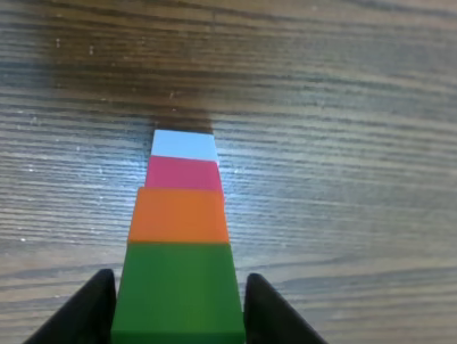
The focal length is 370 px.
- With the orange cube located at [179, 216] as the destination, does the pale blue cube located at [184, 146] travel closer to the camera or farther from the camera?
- closer
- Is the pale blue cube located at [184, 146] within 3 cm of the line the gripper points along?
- yep
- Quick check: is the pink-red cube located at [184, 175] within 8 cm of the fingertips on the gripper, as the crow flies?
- yep
